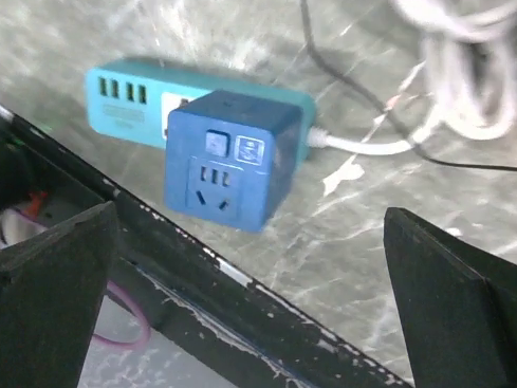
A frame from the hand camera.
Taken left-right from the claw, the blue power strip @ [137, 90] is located 84 mm to the left.
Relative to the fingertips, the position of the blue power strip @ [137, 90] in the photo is higher.
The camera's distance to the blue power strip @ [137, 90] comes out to 309 mm.
